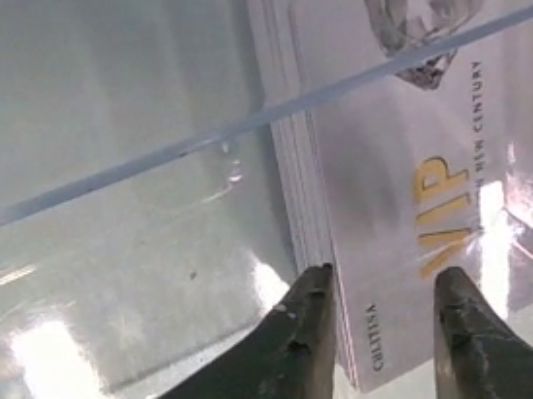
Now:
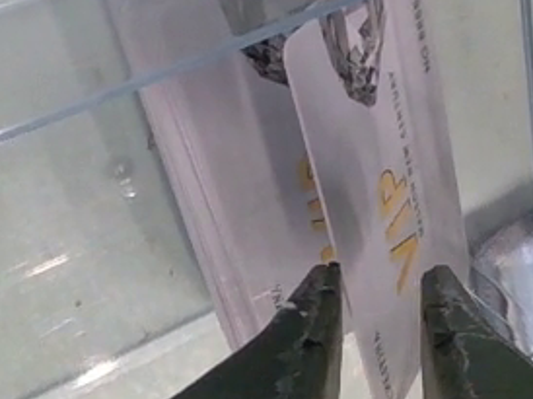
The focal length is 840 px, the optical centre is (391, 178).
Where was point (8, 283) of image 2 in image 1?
[100, 266]
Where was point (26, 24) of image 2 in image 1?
out of view
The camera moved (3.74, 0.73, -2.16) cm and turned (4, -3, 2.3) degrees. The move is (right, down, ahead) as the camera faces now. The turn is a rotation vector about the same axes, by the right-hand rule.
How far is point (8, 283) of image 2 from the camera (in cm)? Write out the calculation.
In image 1: (100, 266)
Lens distortion: small
With the camera's turn undone = (100, 266) rotated by (-4, 3, -2.3) degrees = (151, 335)
Disparity in x = 151 - 8 = 143 px
Pixels from centre = 151 - 391 = -240 px
Depth = (focal length * move right - pixels from centre * move ahead) / disparity = (840 * 3.74 - (-240) * (-2.16)) / 143 = (3141.6 - 518.4) / 143 = 2623.2 / 143 = 18.3 cm
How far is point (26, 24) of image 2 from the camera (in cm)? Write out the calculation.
In image 1: out of view, so can't triangulate
Estimated depth ~ 16.4 cm
